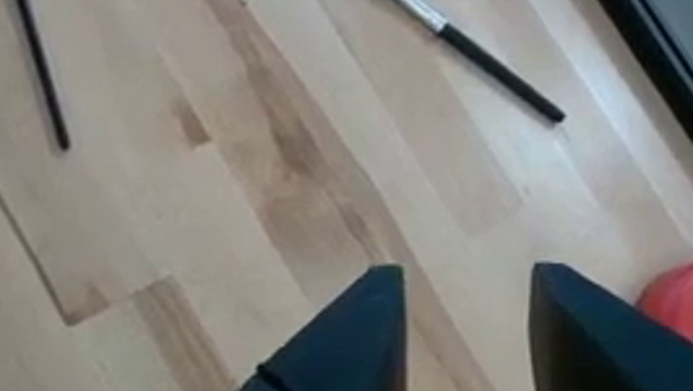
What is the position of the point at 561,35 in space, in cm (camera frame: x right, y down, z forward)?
(12.5, -9.3, 48.2)

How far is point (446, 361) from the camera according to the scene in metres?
0.37

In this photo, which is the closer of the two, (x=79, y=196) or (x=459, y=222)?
(x=79, y=196)

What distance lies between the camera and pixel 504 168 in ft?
1.40

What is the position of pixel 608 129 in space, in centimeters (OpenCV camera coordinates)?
(14.8, -3.8, 46.9)

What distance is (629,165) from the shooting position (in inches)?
18.34

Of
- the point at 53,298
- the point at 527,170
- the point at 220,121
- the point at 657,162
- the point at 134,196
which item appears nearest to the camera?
the point at 53,298

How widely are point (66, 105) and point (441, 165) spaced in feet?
0.57

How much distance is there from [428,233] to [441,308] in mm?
36

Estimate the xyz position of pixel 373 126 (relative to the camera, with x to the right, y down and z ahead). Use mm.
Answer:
(14, -33, 403)

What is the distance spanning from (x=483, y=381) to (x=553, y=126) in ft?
0.50

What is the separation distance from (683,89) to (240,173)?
0.922ft

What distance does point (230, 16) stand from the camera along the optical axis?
15.45 inches

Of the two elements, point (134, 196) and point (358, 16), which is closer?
point (134, 196)

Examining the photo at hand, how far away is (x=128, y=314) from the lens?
12.77 inches

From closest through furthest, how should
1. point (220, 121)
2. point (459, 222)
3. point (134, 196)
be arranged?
1. point (134, 196)
2. point (220, 121)
3. point (459, 222)

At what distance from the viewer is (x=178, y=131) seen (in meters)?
0.36

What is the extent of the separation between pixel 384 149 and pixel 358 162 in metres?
0.02

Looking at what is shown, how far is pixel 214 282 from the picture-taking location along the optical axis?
343 mm

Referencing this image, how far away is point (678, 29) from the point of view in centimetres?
194.5

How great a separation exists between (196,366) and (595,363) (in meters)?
0.26

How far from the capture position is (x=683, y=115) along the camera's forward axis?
0.49 meters

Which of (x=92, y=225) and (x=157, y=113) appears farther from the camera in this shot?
(x=157, y=113)
